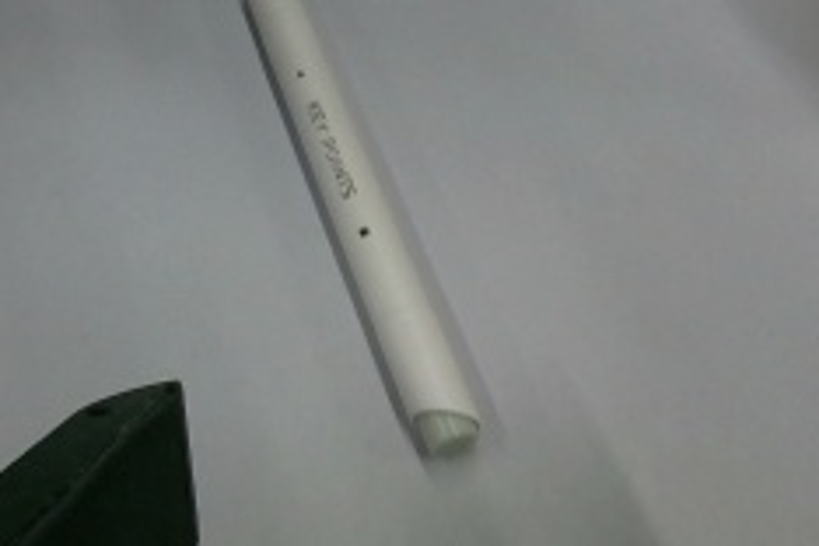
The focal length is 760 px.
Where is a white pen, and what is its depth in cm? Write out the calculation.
Position in the image: (400, 313)
Edge pixels: (325, 209), (384, 185)
Size in pixels = √((384 − 325)² + (209 − 185)²) = 64 px
Real size ≈ 1.4 cm
Depth = focal length × real size ÷ size in pixels = 760 × 1.4 ÷ 64 = 16.6 cm
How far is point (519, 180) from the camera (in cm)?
18.3
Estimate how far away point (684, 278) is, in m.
0.173
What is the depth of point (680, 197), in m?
0.184
